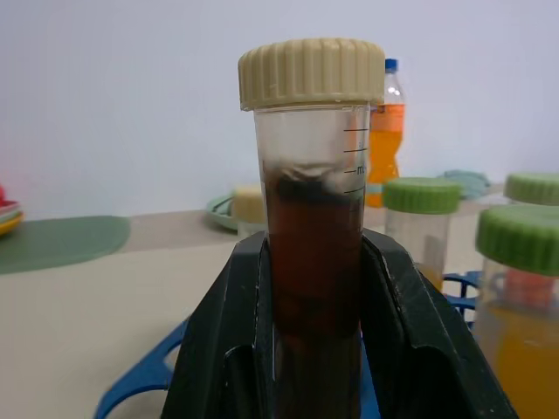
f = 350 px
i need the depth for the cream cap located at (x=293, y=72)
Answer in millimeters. 67 millimeters
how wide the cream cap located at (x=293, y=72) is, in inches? 0.5 inches
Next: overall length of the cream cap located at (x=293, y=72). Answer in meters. 0.031 meters
